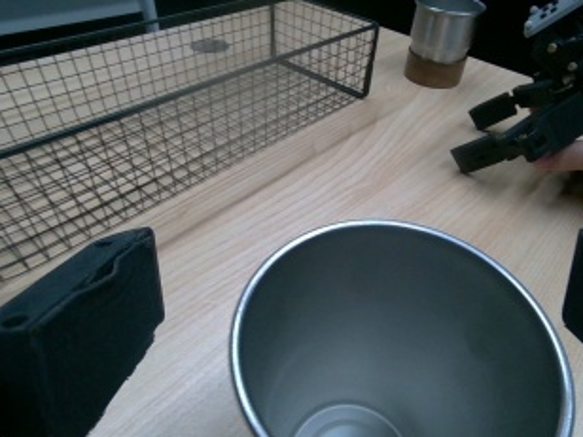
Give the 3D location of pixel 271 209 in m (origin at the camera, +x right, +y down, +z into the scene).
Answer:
(-0.014, -0.007, 0.306)

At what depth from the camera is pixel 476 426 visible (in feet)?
0.444

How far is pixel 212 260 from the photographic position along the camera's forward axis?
10.63 inches

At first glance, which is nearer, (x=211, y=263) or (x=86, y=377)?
(x=86, y=377)

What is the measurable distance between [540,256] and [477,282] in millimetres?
187

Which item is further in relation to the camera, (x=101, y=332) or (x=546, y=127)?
(x=546, y=127)

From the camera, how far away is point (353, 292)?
6.11 inches

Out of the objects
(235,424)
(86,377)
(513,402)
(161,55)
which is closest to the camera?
(86,377)

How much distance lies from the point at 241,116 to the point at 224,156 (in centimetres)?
6.9

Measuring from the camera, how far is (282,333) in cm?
14.8

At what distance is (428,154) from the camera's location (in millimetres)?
366

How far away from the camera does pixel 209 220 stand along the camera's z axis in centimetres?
29.5

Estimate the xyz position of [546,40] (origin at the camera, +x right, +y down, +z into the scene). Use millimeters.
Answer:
(180, -126, 275)

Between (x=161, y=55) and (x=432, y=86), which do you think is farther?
(x=161, y=55)

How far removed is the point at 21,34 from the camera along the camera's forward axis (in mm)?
1945

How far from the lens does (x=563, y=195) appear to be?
0.326 metres

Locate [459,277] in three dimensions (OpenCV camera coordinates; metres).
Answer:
(0.056, 0.019, 0.133)

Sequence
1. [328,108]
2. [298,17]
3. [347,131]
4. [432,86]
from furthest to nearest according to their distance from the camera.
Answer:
[298,17] > [432,86] > [328,108] > [347,131]

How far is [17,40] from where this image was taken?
6.416 feet

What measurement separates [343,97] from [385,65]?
11.6 cm

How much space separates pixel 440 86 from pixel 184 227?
1.128 feet

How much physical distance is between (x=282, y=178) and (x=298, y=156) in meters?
0.034

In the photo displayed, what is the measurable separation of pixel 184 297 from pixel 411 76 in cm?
37.7
